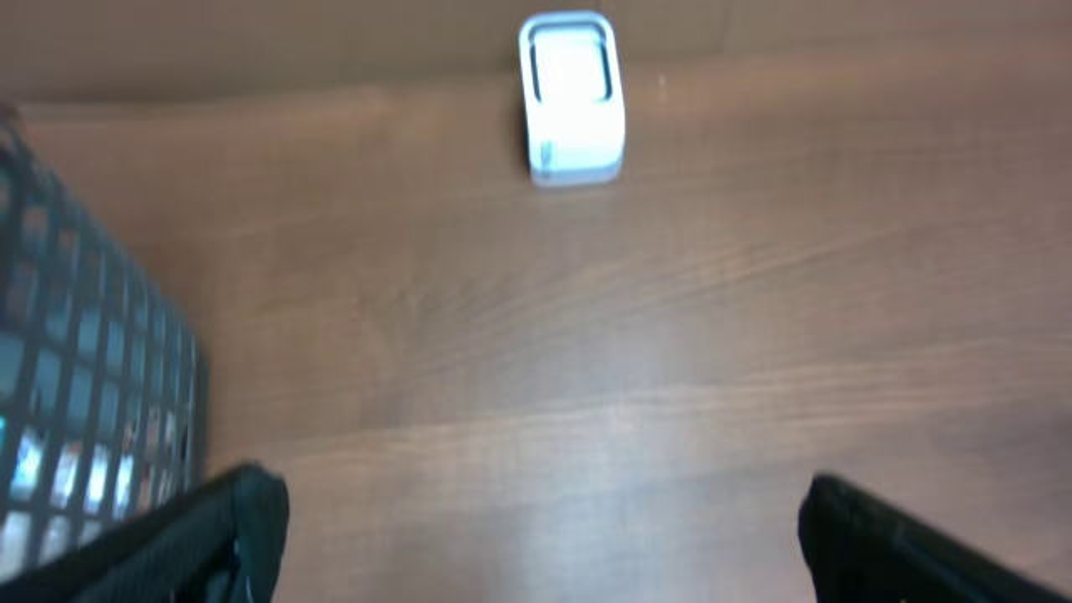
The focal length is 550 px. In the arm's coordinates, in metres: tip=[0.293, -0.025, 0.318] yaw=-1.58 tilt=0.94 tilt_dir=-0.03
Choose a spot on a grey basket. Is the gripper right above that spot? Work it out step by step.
Grey basket: at (103, 359)
Where the gripper would land: (519, 564)
Error right in the picture ≈ -0.227 m
Error up in the picture ≈ 0.091 m
Picture right, in the arm's axes = (cos(yaw), sin(yaw)) = (cos(-1.58), sin(-1.58)) = (-0.009, -1.000)
Picture up, in the arm's axes = (-sin(yaw), cos(yaw)) = (1.000, -0.009)
Move = error right × picture right + error up × picture up = -0.227 × (-0.009, -1.000) + 0.091 × (1.000, -0.009) = (0.093, 0.226) m
Goal = tip + move = (0.293, -0.025) + (0.093, 0.226) = (0.386, 0.201) m
Length of the move = √(0.093² + 0.226²) = 0.244 m
Lined up (within 0.02 m)? 0.244 ≥ 0.02, so no
